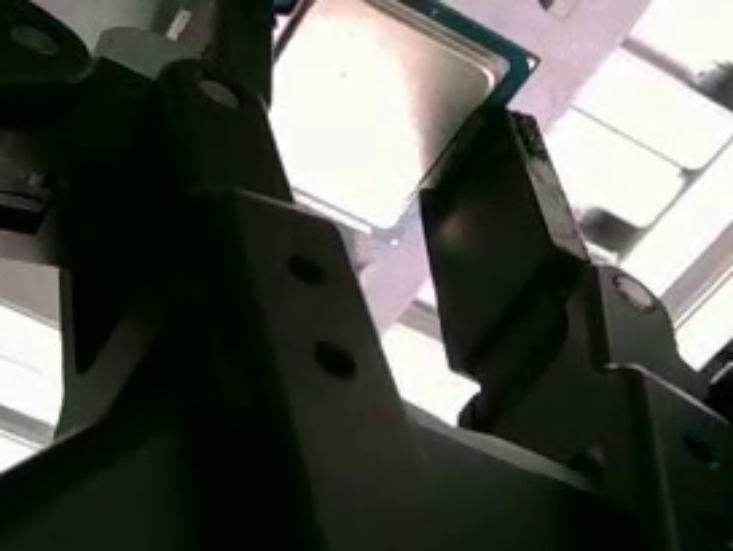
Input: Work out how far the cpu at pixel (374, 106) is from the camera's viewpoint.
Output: I'd say 15.2 cm.
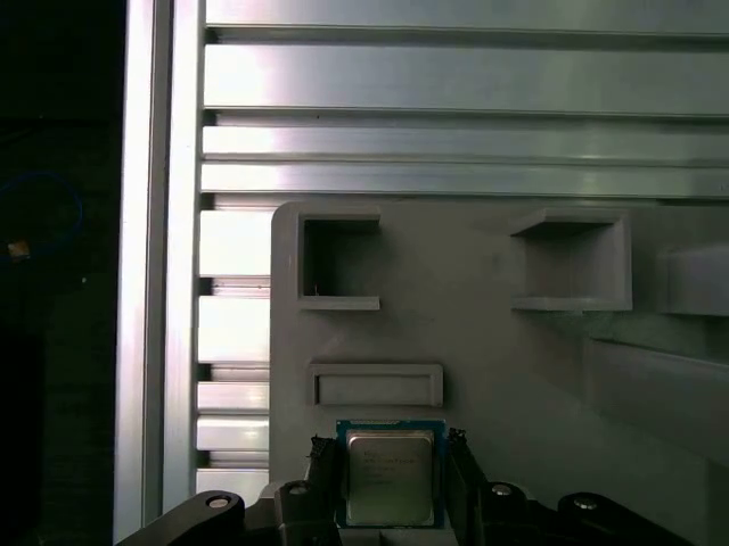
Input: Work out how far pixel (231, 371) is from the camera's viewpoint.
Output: I'd say 21.2 cm.
